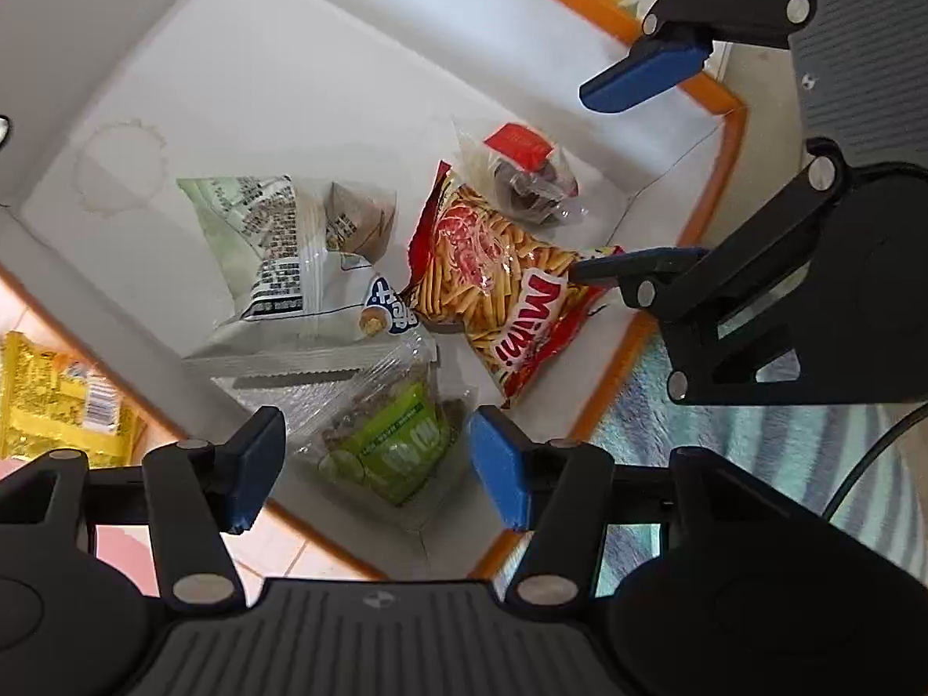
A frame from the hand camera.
After rotating this photo by 180 degrees, is the yellow packet near (55, 402) to the right or left of the green packet near (390, 455)? Format: JSON Answer: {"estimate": "right"}
Is a small leftward camera yaw a good way to centre the yellow packet near (55, 402)? Format: JSON Answer: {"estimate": "yes"}
Cropping away the lower part of the picture bit by bit, which of the green packet near (390, 455) or the white packet near (295, 247) is the last to remain? Format: JSON Answer: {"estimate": "the white packet"}
If this photo were turned upside down, which would then appear lower in it: the green packet near (390, 455) or the white packet near (295, 247)? Format: JSON Answer: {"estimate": "the white packet"}
